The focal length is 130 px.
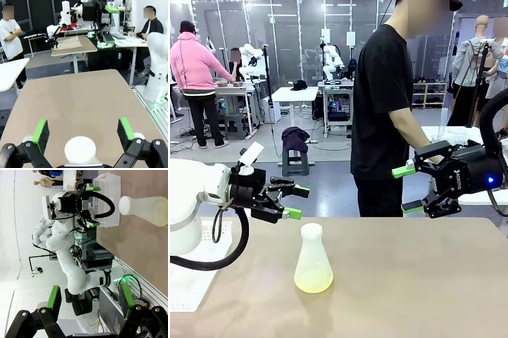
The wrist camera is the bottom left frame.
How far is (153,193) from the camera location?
0.384 metres

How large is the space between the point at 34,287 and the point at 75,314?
1714 millimetres

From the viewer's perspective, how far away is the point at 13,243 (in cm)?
419.8

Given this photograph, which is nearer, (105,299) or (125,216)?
(125,216)

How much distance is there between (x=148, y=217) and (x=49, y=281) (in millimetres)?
3849

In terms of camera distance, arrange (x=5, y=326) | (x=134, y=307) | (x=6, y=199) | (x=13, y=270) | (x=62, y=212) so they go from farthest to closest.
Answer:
(x=13, y=270) → (x=6, y=199) → (x=5, y=326) → (x=62, y=212) → (x=134, y=307)

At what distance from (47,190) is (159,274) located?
15.229 ft

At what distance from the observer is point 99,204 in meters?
0.774

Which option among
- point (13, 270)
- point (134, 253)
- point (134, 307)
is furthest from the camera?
point (13, 270)

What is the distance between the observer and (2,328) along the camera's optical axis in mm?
2080

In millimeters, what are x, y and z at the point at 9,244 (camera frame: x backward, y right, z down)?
(-4159, -2742, -350)

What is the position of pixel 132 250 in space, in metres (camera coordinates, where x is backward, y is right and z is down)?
(-0.556, 0.221, -0.016)

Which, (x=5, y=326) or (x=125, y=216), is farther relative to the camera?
(x=5, y=326)

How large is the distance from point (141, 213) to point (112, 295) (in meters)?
0.832

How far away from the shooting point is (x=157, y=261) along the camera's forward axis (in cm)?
41.5

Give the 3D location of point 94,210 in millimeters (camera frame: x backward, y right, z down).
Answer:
(-780, 65, -280)

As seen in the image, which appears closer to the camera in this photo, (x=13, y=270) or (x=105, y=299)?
(x=105, y=299)

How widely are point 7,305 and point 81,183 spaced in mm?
3508

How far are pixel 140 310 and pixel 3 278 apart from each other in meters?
4.671

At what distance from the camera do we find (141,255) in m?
0.500

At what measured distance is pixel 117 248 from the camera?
2.245 feet

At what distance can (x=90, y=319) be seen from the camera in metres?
2.394

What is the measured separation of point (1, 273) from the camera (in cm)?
396.9
